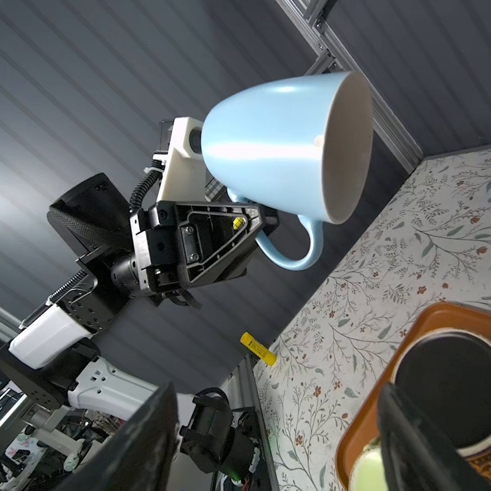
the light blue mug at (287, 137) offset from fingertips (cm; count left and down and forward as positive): -0.8, -6.7, 9.3
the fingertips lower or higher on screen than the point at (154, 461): higher
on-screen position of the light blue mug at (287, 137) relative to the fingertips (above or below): above
